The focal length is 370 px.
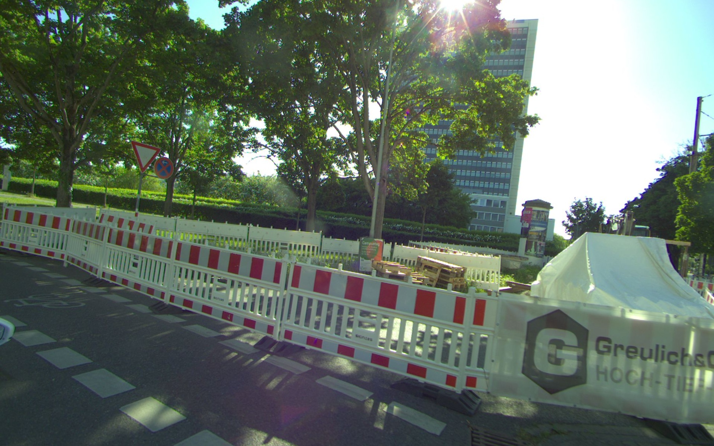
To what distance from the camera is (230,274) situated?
480 centimetres

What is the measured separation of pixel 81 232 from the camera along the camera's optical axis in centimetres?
752

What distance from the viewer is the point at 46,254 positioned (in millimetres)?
8103

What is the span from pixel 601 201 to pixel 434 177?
25368 mm

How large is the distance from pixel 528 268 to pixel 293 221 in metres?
21.3

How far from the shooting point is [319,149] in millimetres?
16230

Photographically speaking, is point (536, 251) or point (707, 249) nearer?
point (707, 249)

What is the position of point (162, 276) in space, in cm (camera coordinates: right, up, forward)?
(-451, -96, 842)

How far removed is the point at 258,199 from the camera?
184ft

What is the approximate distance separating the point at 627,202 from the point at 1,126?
191ft

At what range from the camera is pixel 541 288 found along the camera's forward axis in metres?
12.1

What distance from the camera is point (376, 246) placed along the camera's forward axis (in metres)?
9.79

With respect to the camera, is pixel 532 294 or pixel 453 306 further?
pixel 532 294

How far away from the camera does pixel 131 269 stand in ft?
29.0

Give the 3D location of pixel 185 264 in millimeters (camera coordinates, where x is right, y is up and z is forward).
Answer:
(-2473, -426, 5233)

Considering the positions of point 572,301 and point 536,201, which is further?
point 536,201

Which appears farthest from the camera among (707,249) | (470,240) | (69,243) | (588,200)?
(588,200)

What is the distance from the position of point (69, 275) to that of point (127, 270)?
1.50 m

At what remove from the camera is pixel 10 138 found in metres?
24.7

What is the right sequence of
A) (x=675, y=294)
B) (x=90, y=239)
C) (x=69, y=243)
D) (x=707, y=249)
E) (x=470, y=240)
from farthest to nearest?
(x=470, y=240)
(x=707, y=249)
(x=675, y=294)
(x=69, y=243)
(x=90, y=239)

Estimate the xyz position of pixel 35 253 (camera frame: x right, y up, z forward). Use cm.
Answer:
(-720, -44, 817)

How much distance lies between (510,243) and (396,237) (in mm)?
9383

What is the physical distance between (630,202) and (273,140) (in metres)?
42.9
